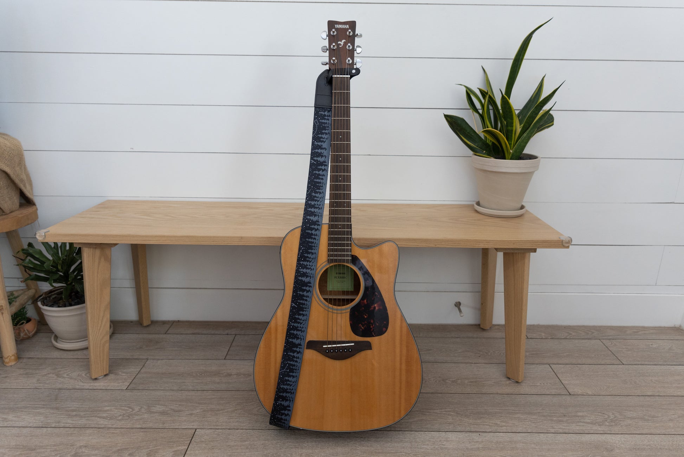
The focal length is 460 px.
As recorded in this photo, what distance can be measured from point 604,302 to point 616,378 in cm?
44

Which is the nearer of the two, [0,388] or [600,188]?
[0,388]

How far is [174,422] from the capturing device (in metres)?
1.42

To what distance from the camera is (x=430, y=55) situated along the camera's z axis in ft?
5.69

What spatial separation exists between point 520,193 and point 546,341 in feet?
2.22

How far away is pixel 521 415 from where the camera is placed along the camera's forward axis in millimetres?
1462

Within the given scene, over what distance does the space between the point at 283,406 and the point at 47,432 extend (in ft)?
2.30

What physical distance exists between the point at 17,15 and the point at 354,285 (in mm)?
1576

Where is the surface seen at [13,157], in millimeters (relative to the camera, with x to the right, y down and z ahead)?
(-1175, -253, 1662)

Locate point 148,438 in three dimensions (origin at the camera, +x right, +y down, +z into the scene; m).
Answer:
(-0.56, 0.61, 1.35)

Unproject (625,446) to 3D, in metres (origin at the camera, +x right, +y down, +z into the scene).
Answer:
(0.82, 0.63, 1.34)

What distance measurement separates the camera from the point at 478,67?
1.75 metres

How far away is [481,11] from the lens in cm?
169

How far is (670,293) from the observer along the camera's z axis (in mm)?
1995

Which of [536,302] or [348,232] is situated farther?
[536,302]

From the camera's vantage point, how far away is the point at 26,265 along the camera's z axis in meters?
1.71

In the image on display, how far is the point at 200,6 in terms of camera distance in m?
1.69

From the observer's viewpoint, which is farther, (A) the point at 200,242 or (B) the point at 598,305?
(B) the point at 598,305

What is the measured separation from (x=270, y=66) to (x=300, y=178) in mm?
435

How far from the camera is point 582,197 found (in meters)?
1.89

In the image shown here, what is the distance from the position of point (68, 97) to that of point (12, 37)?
27 centimetres
